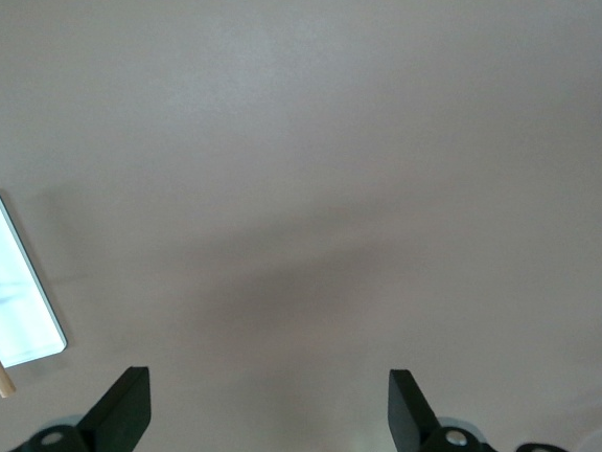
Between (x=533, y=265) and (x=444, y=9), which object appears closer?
(x=444, y=9)

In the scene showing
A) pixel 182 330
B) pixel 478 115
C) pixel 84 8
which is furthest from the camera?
pixel 182 330

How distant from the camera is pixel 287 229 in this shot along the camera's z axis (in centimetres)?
55.2

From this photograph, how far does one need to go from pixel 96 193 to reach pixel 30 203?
0.087 m

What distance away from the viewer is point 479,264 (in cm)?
58.3

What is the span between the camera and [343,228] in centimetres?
55.7

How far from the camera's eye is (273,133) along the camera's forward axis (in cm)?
52.0

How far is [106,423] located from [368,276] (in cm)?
48.6

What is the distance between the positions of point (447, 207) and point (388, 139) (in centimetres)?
12.7

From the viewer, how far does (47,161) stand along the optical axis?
0.510 meters

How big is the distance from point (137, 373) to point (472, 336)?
22.72 inches

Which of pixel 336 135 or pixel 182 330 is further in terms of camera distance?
pixel 182 330

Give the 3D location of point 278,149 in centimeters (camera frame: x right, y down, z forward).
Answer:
(-2.9, -10.0, 52.5)

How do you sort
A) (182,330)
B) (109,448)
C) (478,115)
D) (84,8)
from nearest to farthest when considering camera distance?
(109,448) < (84,8) < (478,115) < (182,330)

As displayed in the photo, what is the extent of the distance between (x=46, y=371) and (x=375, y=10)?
26.28 inches

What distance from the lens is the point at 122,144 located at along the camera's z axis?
511 mm

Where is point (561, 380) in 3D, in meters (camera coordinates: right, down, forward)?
(0.413, 0.244, 0.641)

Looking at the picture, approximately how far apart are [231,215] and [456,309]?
1.163ft

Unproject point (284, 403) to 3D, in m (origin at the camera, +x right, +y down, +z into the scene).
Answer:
(-0.025, 0.271, 0.619)

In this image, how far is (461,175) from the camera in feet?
1.800

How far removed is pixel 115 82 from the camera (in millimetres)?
492

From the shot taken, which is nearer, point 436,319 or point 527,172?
point 527,172

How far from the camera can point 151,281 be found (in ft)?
1.831
